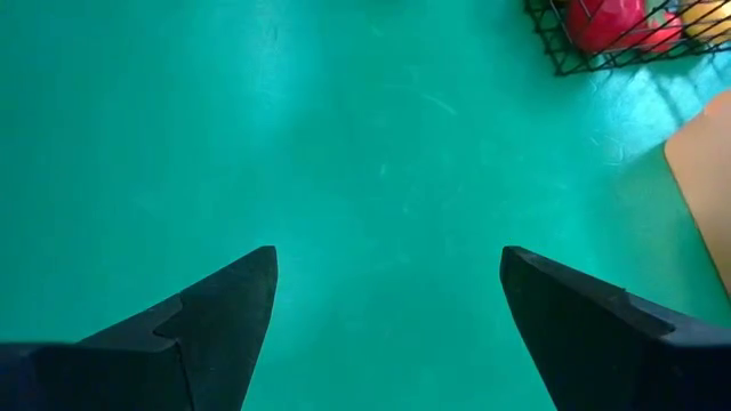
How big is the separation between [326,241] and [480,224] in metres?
0.115

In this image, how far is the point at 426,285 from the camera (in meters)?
0.259

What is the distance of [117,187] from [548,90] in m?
0.357

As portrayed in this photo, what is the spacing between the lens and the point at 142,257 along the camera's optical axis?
250 millimetres

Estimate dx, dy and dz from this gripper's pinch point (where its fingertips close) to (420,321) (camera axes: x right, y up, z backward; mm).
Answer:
(28, -61, -141)

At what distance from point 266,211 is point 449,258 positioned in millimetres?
135

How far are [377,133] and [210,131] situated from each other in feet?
0.424

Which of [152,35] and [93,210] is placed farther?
[152,35]

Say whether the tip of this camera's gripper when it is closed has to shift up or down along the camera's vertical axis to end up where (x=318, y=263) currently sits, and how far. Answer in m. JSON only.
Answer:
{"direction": "down", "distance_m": 0.023}

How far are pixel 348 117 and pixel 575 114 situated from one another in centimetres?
19.5

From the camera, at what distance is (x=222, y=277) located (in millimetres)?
84

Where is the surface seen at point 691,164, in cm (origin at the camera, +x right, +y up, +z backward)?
(25.7, 3.0, -28.7)

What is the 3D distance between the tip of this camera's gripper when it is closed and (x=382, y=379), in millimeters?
158

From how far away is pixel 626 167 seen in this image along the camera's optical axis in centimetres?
30.5

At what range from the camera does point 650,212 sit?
0.292 meters

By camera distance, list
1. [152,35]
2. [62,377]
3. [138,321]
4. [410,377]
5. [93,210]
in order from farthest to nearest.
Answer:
[152,35]
[93,210]
[410,377]
[138,321]
[62,377]

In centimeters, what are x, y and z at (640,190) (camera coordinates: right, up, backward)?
(22.5, 1.0, -29.8)

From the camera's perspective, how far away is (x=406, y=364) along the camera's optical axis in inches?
9.45

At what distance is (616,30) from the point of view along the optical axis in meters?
0.299

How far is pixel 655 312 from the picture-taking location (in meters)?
0.069

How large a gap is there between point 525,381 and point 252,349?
220 millimetres

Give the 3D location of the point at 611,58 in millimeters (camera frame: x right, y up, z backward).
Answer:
(229, 133, -339)

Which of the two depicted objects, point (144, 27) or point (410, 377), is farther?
point (144, 27)

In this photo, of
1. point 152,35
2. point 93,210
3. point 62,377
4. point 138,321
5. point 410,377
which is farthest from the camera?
point 152,35

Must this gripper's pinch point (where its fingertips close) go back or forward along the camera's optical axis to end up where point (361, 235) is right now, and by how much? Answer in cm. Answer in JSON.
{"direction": "forward", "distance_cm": 15.8}

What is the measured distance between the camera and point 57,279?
241 millimetres
